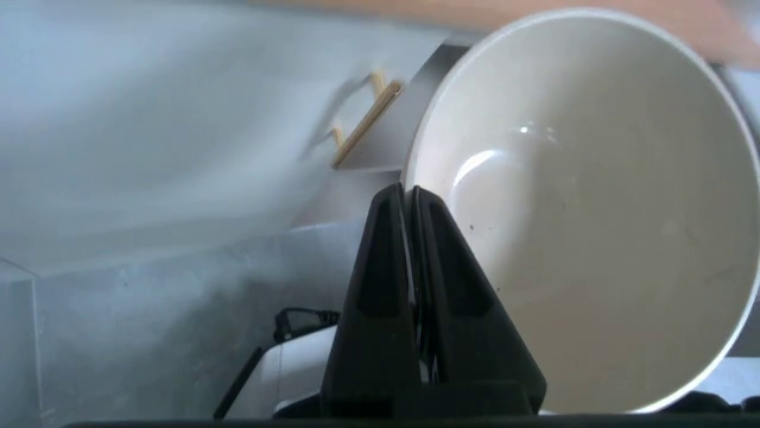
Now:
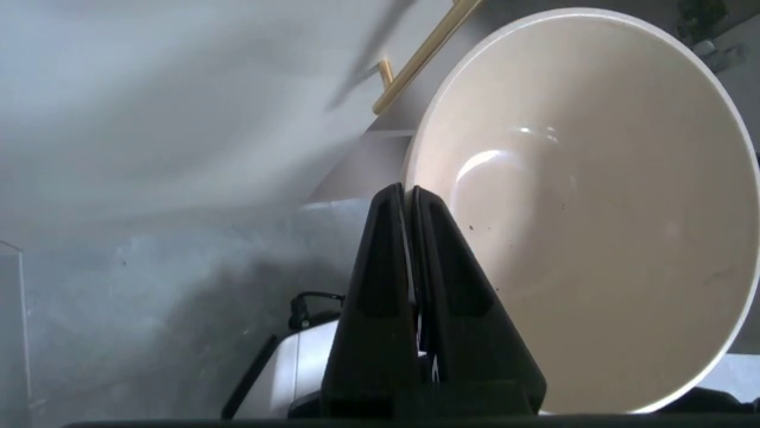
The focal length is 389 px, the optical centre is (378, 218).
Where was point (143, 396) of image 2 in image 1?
[142, 405]
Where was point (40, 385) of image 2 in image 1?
[50, 396]
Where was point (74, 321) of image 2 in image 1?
[80, 338]
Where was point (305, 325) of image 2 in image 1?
[288, 337]
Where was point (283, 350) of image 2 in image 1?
[266, 360]
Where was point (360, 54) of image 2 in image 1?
[315, 123]
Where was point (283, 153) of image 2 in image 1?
[262, 192]
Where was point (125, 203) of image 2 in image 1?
[128, 235]
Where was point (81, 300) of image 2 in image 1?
[87, 318]
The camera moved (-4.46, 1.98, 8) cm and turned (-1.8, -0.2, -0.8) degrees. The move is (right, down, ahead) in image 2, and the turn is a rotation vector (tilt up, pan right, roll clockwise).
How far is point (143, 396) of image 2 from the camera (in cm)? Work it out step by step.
Match in image 1: (142, 405)
Lens distortion: small
Corrected for the turn = (142, 405) rotated by (1.8, 0.2, 0.8) degrees = (145, 387)
Disparity in y = 387 - 396 = -9 px, too small to triangulate
Estimated depth ≈ 65.6 cm
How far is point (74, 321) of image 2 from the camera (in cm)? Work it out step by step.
Match in image 1: (80, 338)
Lens distortion: small
Corrected for the turn = (80, 338) rotated by (1.8, 0.2, 0.8) degrees = (83, 320)
Disparity in x = 83 - 74 = 9 px, too small to triangulate
Estimated depth ≈ 63.5 cm
